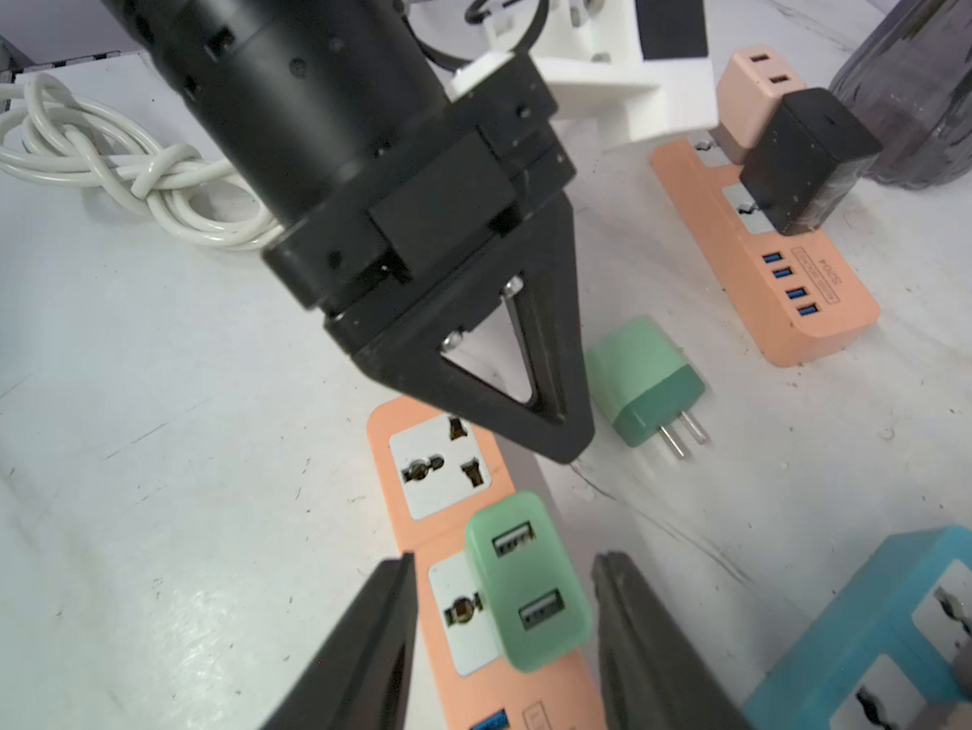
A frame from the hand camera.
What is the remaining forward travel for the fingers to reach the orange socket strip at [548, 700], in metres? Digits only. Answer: 0.024
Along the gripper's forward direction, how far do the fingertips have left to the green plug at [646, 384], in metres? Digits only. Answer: 0.118
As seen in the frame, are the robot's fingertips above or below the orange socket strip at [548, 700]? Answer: above
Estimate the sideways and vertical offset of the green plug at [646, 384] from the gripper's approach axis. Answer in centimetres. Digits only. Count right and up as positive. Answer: (+6.5, -3.6)
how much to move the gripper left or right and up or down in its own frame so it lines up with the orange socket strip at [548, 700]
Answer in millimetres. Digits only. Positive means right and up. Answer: (+15, -90)
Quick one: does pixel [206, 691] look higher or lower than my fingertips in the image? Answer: lower
